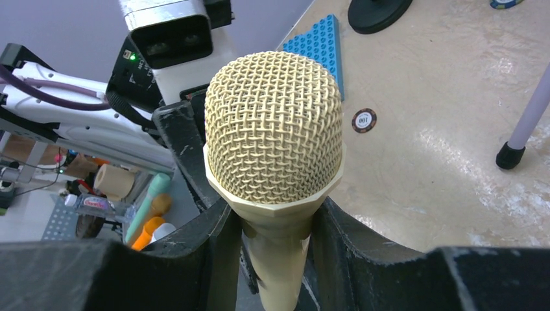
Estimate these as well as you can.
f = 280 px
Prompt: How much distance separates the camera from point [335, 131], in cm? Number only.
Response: 7.9

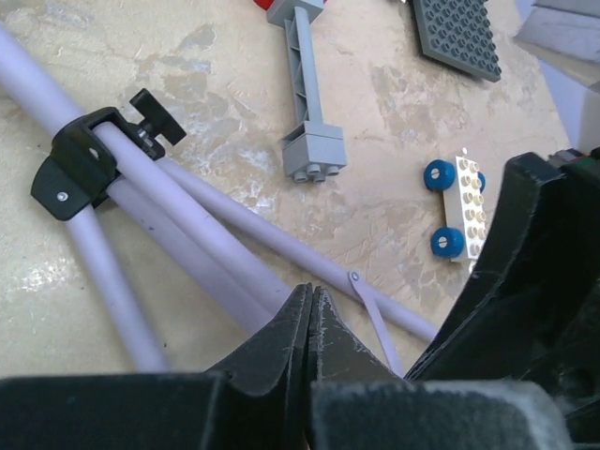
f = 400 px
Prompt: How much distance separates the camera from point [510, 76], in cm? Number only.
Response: 51.7

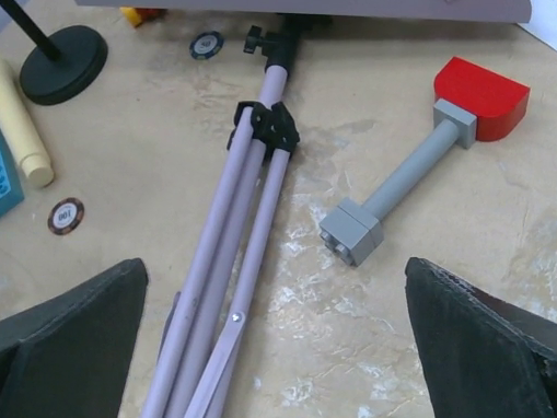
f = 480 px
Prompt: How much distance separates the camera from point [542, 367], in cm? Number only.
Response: 7.3

